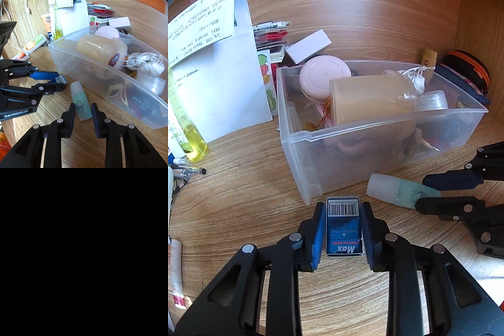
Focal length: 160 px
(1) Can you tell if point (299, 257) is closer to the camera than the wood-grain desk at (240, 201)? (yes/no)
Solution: yes
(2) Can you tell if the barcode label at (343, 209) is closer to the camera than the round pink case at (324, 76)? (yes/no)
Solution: yes
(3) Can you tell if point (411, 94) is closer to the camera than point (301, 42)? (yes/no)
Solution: yes
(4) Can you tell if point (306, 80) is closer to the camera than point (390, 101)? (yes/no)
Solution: no
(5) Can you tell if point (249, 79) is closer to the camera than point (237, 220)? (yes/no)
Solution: no
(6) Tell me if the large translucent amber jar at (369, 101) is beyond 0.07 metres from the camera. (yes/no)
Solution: yes
